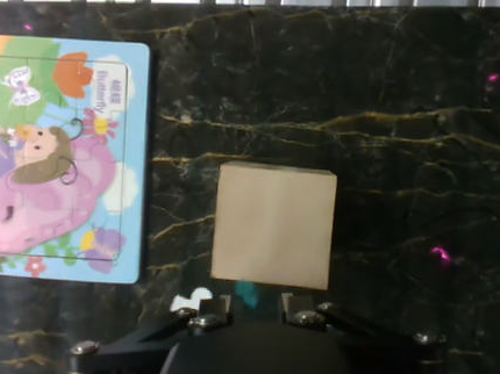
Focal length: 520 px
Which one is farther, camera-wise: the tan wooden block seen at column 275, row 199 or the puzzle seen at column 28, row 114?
puzzle
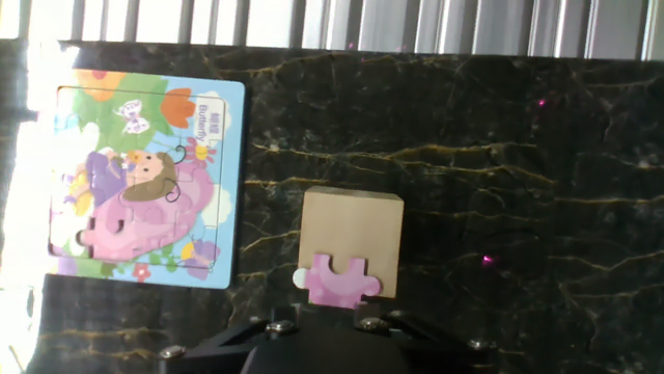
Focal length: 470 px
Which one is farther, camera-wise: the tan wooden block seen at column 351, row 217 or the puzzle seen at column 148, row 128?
puzzle
